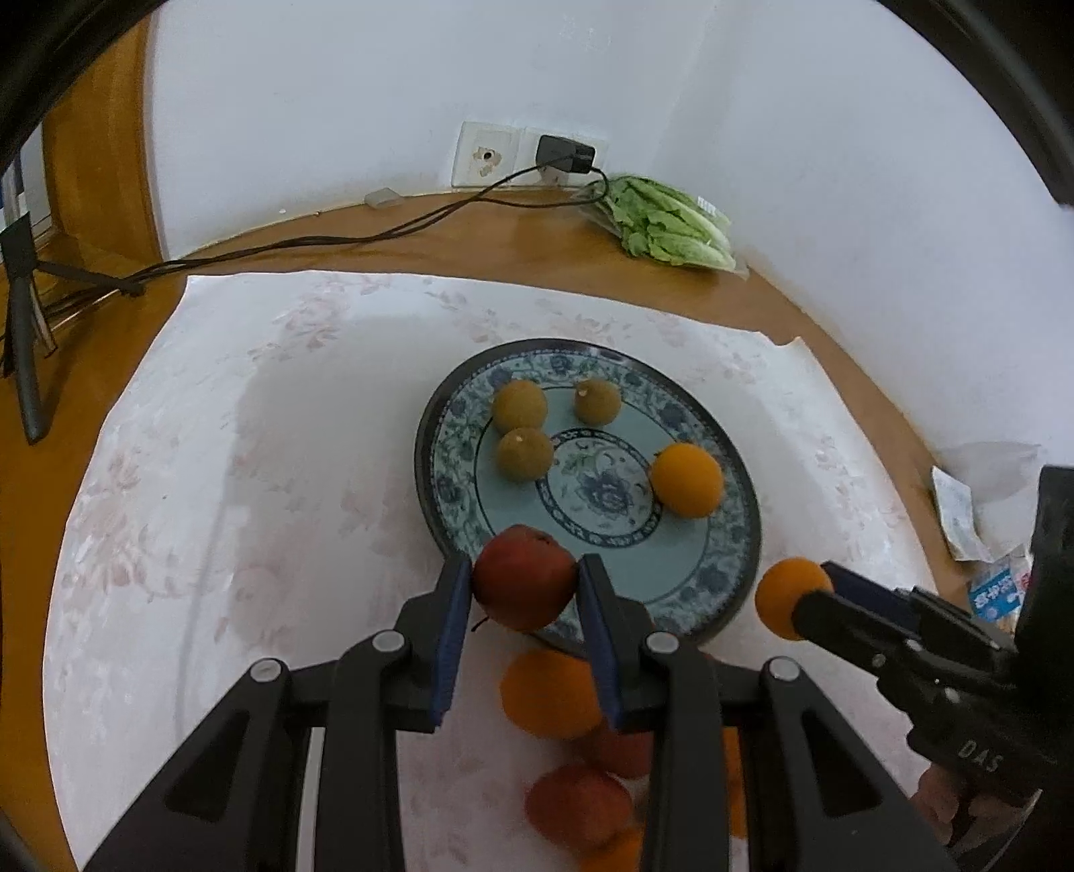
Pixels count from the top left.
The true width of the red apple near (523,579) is 29mm.
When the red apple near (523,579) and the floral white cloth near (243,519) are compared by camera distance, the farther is the floral white cloth.
